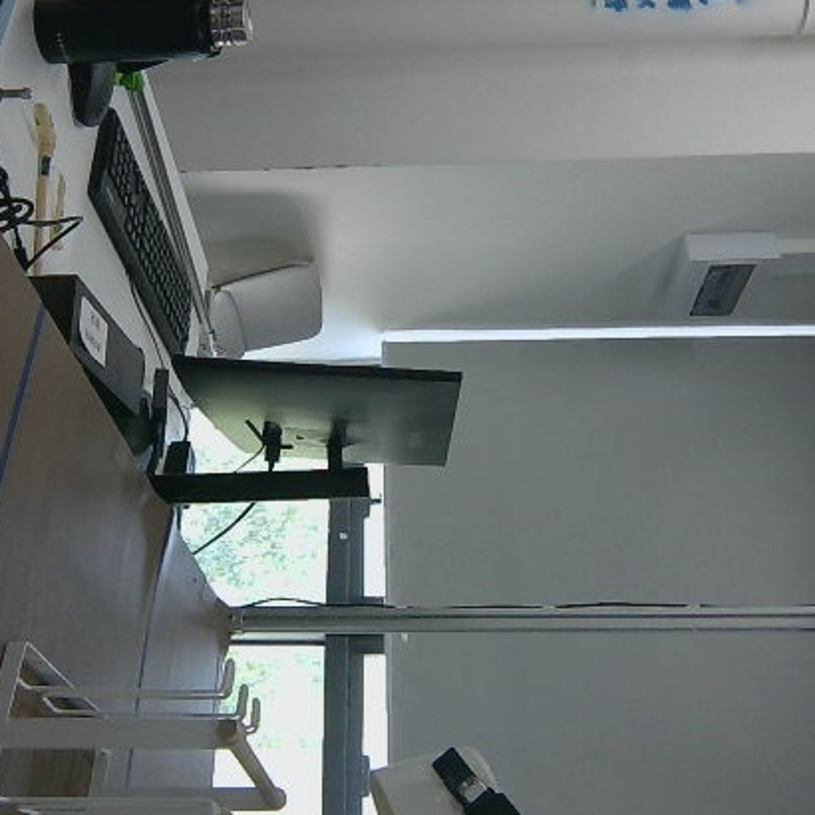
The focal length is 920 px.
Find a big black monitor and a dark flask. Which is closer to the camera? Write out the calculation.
Big black monitor: pixel (350, 416), depth ≈ 112.3 cm
Dark flask: pixel (173, 22), depth ≈ 97.6 cm
Depths: 97.6 < 112.3
Closer: dark flask
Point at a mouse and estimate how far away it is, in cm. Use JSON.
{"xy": [90, 78], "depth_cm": 108.6}
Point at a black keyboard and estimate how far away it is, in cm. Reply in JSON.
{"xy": [126, 207], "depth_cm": 122.7}
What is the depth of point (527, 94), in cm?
237.2
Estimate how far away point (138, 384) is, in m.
1.115
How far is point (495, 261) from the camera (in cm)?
262.6
